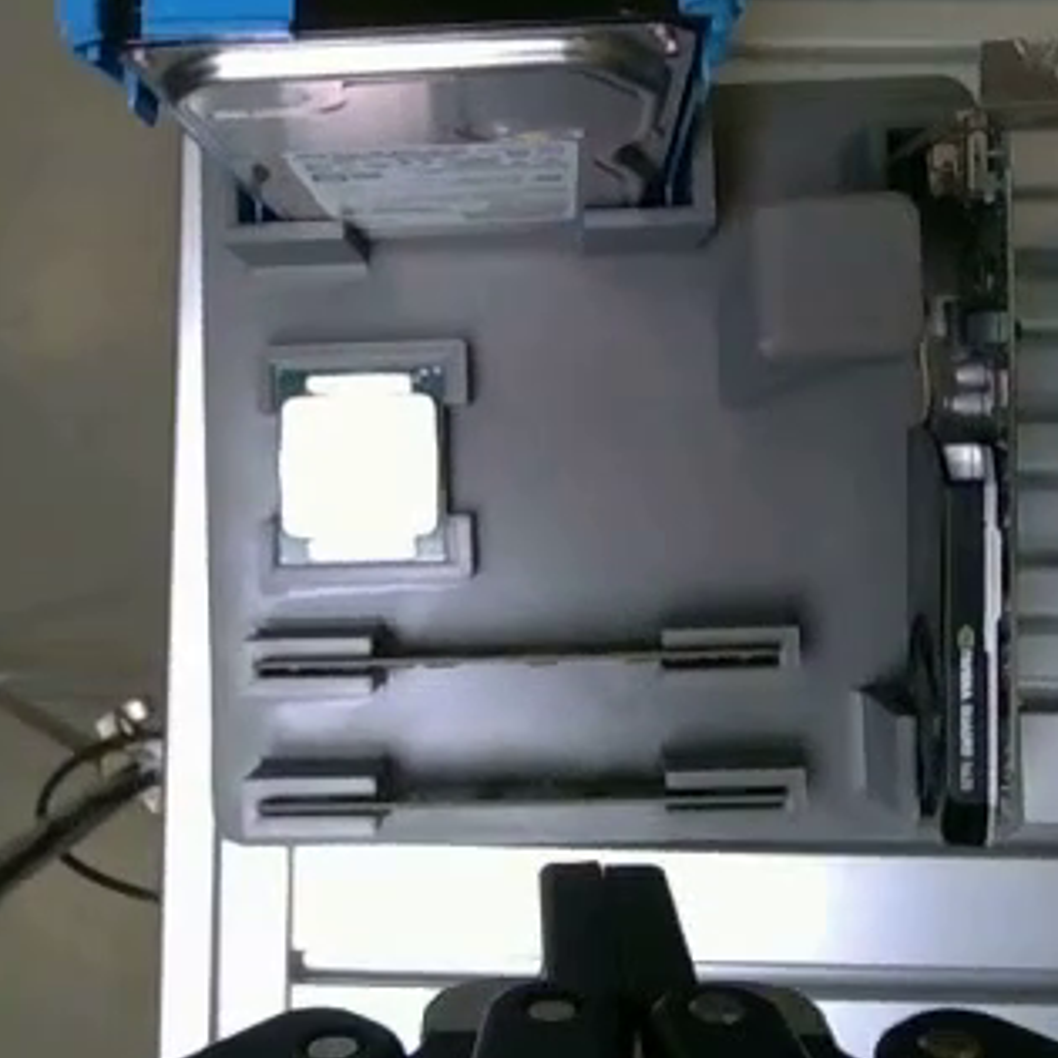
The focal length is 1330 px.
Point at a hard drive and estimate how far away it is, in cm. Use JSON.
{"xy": [387, 78], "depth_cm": 23.3}
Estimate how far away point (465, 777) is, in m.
0.361
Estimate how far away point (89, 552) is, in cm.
125.4
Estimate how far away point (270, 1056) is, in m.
0.099
